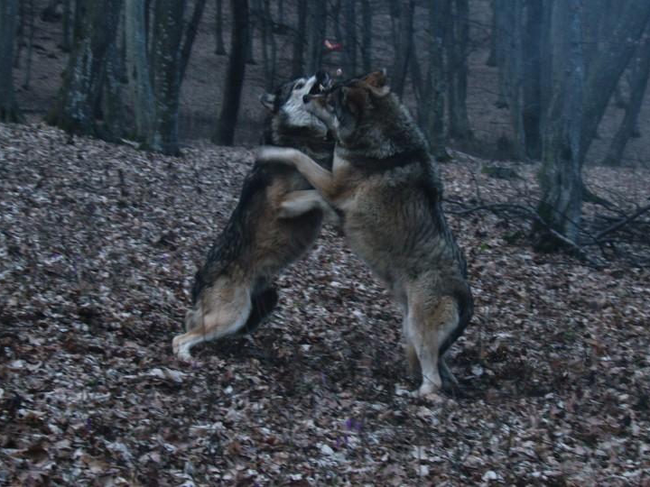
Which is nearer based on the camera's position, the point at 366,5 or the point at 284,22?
the point at 366,5

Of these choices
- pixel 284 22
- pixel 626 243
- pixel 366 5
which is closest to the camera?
pixel 626 243

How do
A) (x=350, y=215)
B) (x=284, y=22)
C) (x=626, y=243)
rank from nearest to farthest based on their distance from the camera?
(x=350, y=215) < (x=626, y=243) < (x=284, y=22)

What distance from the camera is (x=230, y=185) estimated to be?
15.6m

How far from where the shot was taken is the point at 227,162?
18.2 m

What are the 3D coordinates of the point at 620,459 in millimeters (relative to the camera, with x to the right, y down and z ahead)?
(2207, 1615, 6586)

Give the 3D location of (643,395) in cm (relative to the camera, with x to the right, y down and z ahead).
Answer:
(283, 135, 783)

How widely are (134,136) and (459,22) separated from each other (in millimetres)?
18914

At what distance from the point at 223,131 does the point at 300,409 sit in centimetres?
1787

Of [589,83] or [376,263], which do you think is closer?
[376,263]

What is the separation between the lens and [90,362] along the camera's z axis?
6656mm

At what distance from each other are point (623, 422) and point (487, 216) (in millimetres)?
8068

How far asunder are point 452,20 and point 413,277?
25714 mm

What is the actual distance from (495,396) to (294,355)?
1779mm

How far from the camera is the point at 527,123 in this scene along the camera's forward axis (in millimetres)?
29827

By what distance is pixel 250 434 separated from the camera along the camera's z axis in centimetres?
607

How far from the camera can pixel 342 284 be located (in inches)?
415

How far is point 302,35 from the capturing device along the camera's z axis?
25.9 metres

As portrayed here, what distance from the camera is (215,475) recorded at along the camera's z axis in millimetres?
5424

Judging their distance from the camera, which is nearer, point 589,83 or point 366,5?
point 589,83

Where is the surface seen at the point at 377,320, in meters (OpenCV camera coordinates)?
(0.57, 0.84, 9.64)

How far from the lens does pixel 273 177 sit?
25.1ft

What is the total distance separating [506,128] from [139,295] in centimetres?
3239
